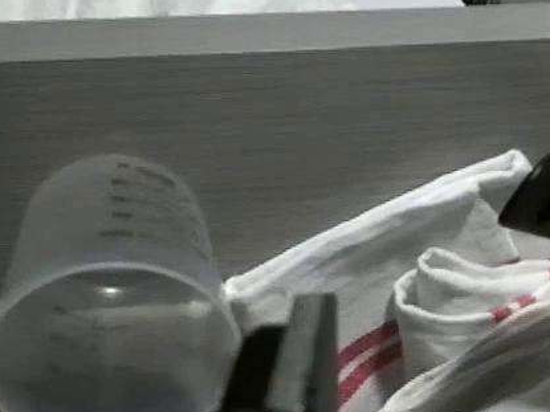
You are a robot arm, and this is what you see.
pixel x=436, y=167 observed depth	402 millimeters.
depth at pixel x=310, y=92	377 millimeters.
pixel x=76, y=308 depth estimate	409 millimeters.
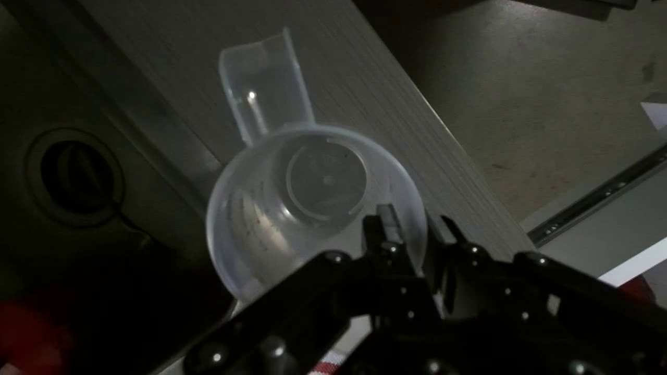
the sink drain near x=78, y=177 observed depth	434 millimeters.
depth at pixel x=521, y=140	1124 millimeters.
pixel x=541, y=53 depth estimate	1060 millimeters.
